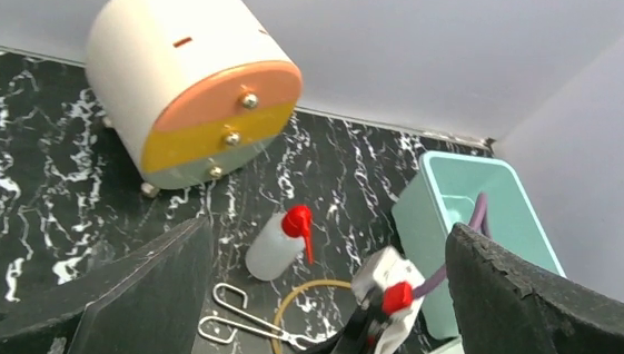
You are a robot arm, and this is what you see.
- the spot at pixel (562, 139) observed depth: 98.4 centimeters.
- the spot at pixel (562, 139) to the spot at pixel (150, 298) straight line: 104.9 centimeters.
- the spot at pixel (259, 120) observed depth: 65.5 centimeters.
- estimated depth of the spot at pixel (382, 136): 98.1 centimeters.
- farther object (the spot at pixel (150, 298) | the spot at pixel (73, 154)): The spot at pixel (73, 154).
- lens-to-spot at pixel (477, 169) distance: 84.7 centimeters.
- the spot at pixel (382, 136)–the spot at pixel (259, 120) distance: 39.0 centimeters.
